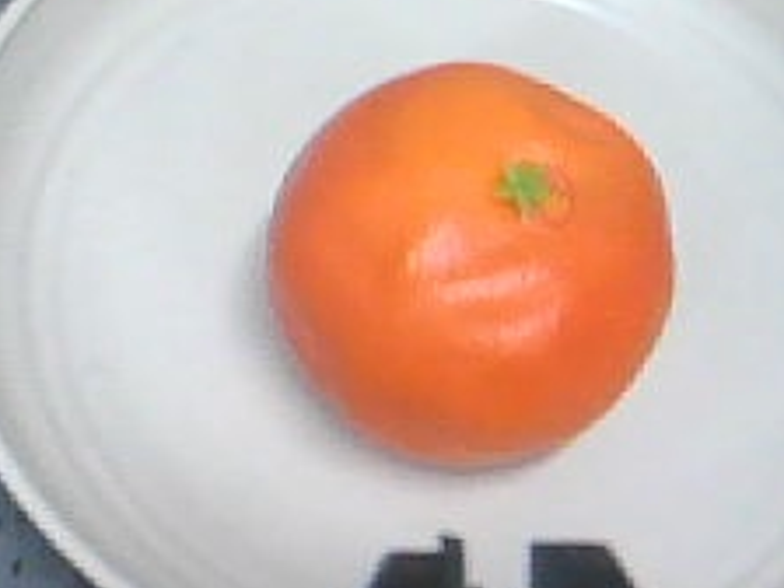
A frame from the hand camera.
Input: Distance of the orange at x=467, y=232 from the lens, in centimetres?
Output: 27.9
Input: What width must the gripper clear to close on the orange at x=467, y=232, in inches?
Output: 2.7
